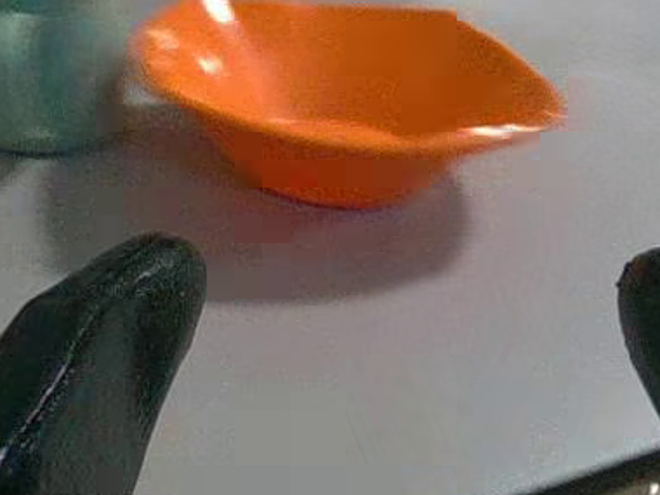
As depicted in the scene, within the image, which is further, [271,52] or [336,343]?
[271,52]

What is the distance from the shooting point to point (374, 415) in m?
0.222

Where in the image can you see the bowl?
(341,94)

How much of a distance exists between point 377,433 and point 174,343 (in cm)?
13.3

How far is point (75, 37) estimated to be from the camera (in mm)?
306

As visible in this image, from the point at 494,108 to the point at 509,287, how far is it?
101mm

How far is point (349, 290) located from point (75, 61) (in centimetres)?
16.0

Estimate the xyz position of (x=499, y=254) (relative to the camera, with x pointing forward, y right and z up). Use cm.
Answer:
(30.6, 7.4, -0.3)

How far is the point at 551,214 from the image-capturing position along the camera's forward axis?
0.341 metres

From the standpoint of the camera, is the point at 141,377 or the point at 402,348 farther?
the point at 402,348

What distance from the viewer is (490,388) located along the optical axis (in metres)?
0.237

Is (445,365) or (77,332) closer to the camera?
(77,332)

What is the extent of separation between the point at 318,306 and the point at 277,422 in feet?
0.191

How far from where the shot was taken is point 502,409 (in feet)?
0.754

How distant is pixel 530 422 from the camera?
22.6 cm

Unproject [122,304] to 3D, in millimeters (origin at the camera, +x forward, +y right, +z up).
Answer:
(79, -23, -6)

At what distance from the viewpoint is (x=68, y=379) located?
6.7 cm

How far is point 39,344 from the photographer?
69 millimetres
